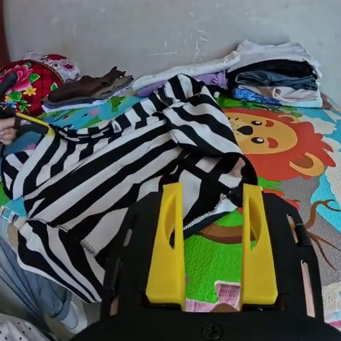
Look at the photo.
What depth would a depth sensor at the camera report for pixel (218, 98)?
31.8 in from the camera.
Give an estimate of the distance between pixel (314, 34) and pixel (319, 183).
About 40.3 in, straight-line.
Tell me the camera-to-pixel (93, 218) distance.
Looks like 12.7 in.
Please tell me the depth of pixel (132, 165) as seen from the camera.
Its depth is about 17.3 in.
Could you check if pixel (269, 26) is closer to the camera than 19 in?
no
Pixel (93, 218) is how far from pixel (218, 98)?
My estimate is 28.6 in.
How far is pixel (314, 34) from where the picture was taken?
28.0 in.
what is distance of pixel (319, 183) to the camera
12.3 in.
